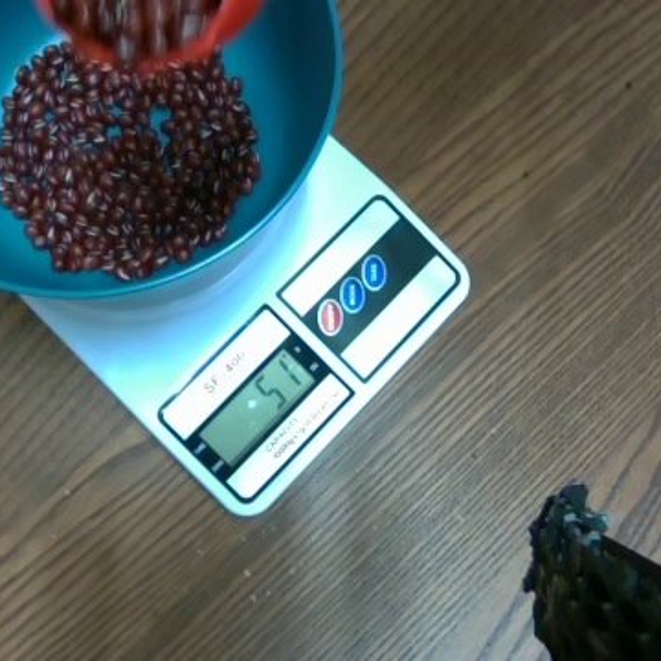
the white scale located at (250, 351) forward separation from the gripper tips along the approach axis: 16cm
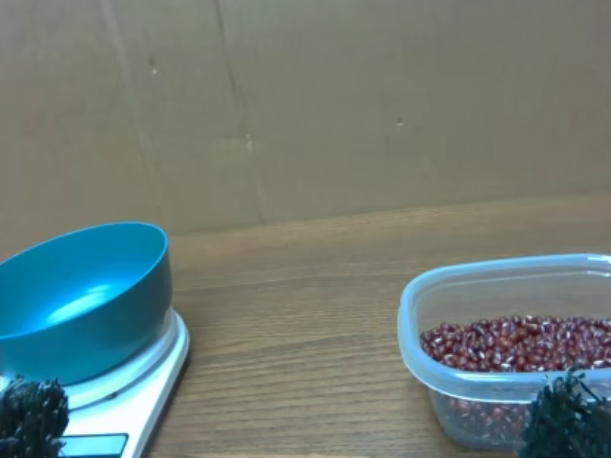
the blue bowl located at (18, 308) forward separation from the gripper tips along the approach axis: 27cm
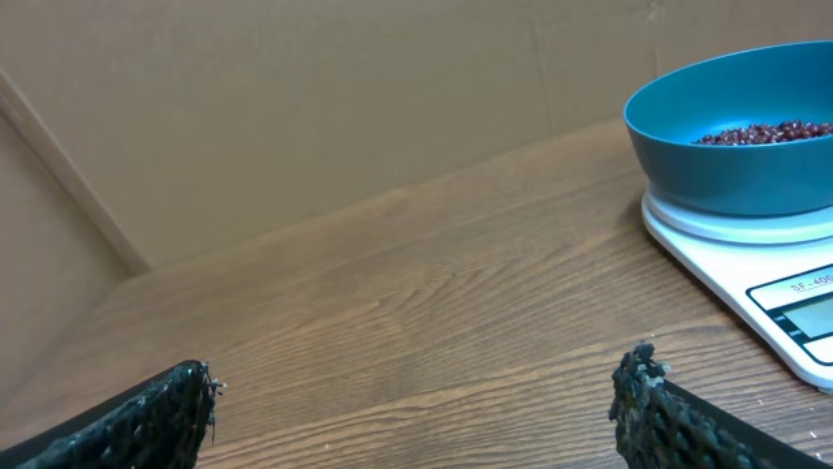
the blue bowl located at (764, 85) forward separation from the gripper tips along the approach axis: 29cm
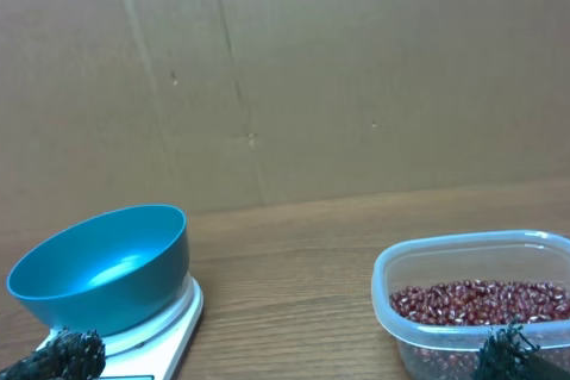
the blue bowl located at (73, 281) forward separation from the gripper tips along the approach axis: 27cm
